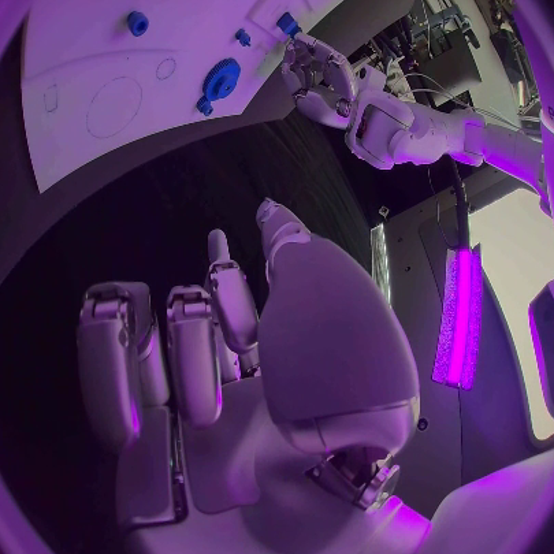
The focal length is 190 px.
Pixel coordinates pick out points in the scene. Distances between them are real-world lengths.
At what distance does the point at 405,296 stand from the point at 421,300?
7.61 inches

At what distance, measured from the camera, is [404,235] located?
2.143m

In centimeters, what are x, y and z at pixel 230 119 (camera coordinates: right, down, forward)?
(-11.5, -31.5, 38.7)

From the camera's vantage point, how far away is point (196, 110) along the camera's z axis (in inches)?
9.40

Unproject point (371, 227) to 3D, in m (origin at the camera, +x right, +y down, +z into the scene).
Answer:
(1.532, -0.627, 2.729)

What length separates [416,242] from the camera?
1.927m

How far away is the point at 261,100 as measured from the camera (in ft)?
1.342

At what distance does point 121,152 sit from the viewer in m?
0.183

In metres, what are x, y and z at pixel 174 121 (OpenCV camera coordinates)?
(-0.159, -0.194, 0.219)

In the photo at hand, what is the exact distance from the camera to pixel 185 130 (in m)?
0.280

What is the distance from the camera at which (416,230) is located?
2.021m

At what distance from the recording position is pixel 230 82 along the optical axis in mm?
210

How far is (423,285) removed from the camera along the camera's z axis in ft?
5.229
